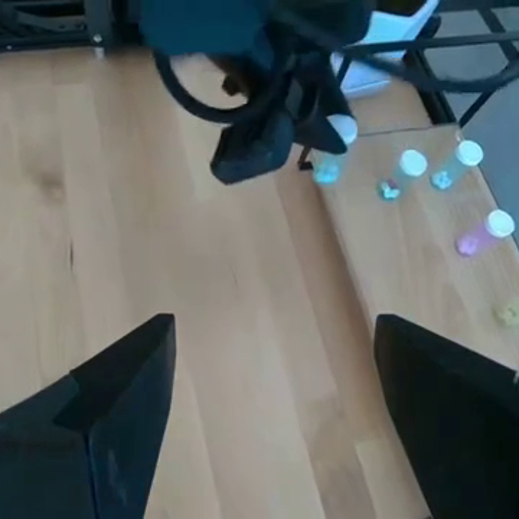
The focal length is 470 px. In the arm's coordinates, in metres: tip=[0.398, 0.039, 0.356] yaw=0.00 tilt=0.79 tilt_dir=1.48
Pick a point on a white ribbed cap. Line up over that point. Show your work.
White ribbed cap: pixel (500, 224)
Where the gripper would land: (203, 433)
Offset right in the picture ≈ 0.276 m
Offset up in the picture ≈ 0.183 m
Picture right, in the arm's axes = (cos(yaw), sin(yaw)) = (cos(0.00), sin(0.00)) = (1.000, 0.000)
Picture up, in the arm's axes = (-sin(yaw), cos(yaw)) = (0.000, 1.000)
Move = offset right · picture right + offset up · picture up = 0.276 · (1.000, 0.000) + 0.183 · (0.000, 1.000) = (0.276, 0.183) m
Goal = tip + move = (0.398, 0.039) + (0.276, 0.183) = (0.674, 0.222) m
Distance to move = √(0.276² + 0.183²) = 0.331 m
Lined up to begin with (within 0.02 m)? 0.331 ≥ 0.02, so no
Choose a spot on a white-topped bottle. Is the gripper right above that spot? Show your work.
White-topped bottle: pixel (411, 165)
Where the gripper would land: (203, 433)
Offset right in the picture ≈ 0.194 m
Offset up in the picture ≈ 0.243 m
Picture right, in the arm's axes = (cos(yaw), sin(yaw)) = (cos(0.00), sin(0.00)) = (1.000, 0.000)
Picture up, in the arm's axes = (-sin(yaw), cos(yaw)) = (0.000, 1.000)
Move = offset right · picture right + offset up · picture up = 0.194 · (1.000, 0.000) + 0.243 · (0.000, 1.000) = (0.194, 0.243) m
Goal = tip + move = (0.398, 0.039) + (0.194, 0.243) = (0.592, 0.282) m
Distance to move = √(0.194² + 0.243²) = 0.311 m
Lined up (within 0.02 m)? 0.311 ≥ 0.02, so no
